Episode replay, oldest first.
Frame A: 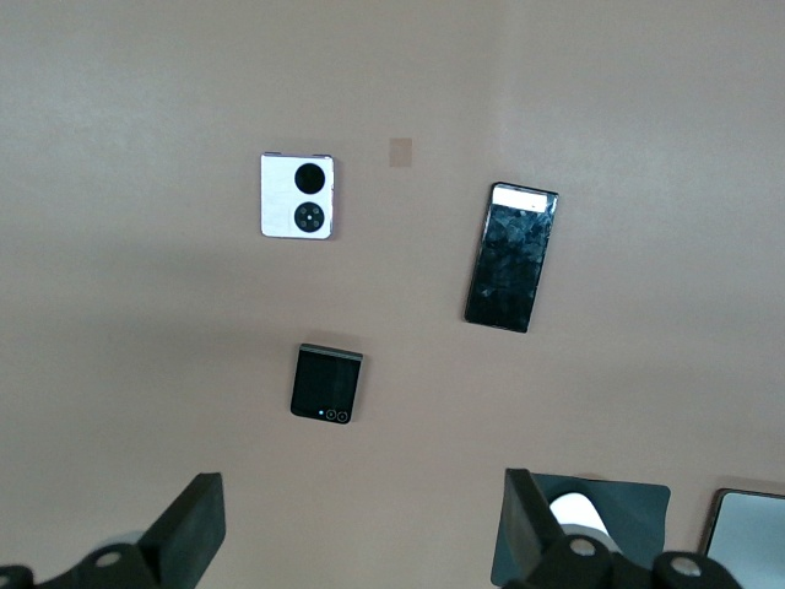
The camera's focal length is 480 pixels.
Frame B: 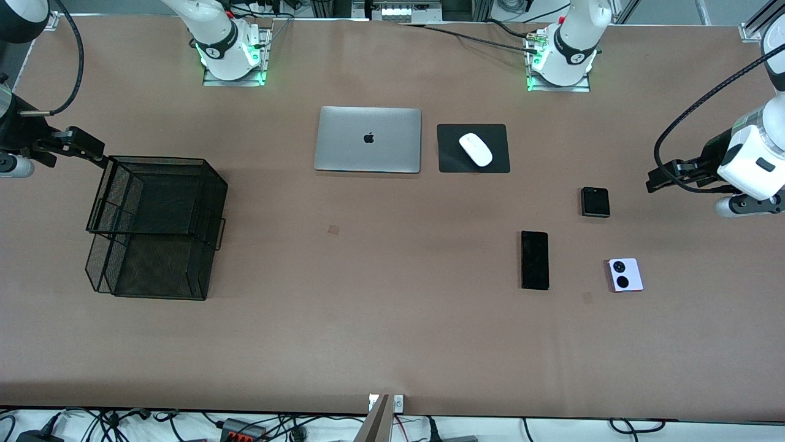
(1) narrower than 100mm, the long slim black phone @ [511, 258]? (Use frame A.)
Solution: yes
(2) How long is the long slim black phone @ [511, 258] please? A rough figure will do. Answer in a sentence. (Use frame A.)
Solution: It's about 157mm long.
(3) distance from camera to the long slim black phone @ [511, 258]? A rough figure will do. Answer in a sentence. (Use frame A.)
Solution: The long slim black phone @ [511, 258] sits about 524mm away.
